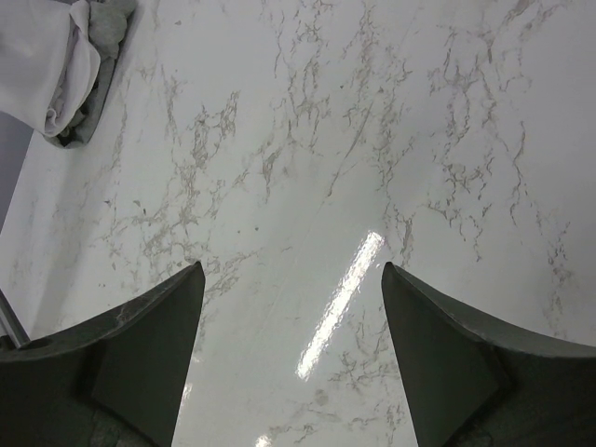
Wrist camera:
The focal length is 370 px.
Say which is nearer to the lens: pixel (549, 372) or pixel (507, 147).
pixel (549, 372)

Camera-to-pixel (456, 270) range? (Unit: millimetres)
257 mm

Please report the distance between the lens and pixel (20, 162). (Unit: millimetres)
692 mm

quick check: pixel (72, 429) or pixel (143, 237) closer to cam?
pixel (72, 429)

Compute the depth of pixel (471, 367) in camera coordinates. (Unit: millimetres)
75 mm

Q: distance between pixel (143, 237) and pixel (507, 147)? (Unit: millimetres)
393 mm

